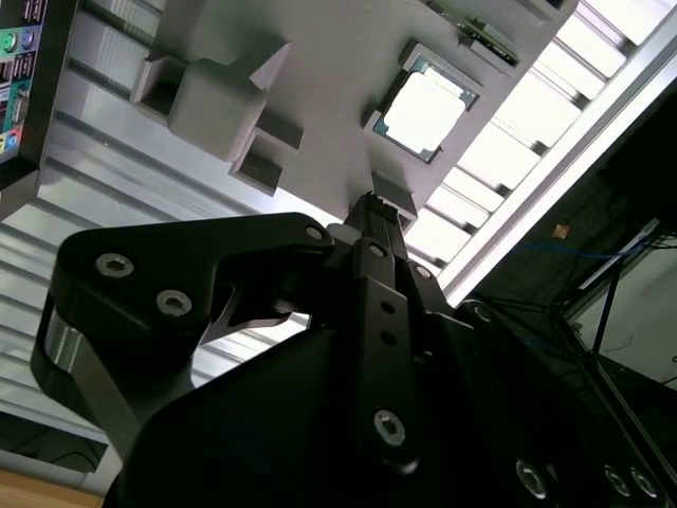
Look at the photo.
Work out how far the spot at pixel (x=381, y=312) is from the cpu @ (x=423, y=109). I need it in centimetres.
About 21.2 cm, straight-line.
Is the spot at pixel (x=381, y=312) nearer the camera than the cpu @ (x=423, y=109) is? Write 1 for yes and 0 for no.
1
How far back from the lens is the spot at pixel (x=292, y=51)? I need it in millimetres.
Roughly 264 mm.
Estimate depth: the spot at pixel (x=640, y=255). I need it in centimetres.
Roughly 115.0 cm.
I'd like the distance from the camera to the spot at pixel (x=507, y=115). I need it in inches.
Roughly 11.5 in.
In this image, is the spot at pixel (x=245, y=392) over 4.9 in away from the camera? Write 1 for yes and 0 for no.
0
